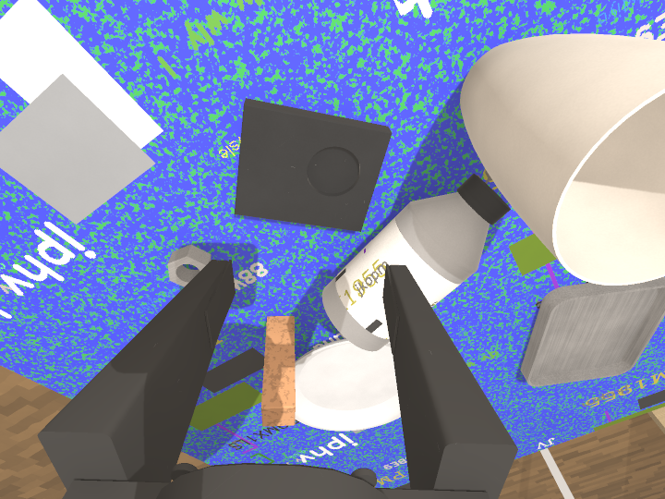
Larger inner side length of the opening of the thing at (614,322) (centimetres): 11.8 cm
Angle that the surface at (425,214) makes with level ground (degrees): 78 deg
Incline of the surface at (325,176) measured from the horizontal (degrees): 0 deg
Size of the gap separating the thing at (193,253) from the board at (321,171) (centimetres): 4.4 cm
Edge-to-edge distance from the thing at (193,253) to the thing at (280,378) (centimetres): 6.1 cm
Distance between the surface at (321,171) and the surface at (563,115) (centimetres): 13.5 cm
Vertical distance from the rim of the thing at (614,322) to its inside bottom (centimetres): 1.1 cm
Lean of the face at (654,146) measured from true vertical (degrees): 4 deg
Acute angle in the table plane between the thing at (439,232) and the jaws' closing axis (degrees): 52 deg
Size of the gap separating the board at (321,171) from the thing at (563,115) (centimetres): 3.9 cm
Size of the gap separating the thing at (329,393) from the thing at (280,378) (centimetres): 1.3 cm
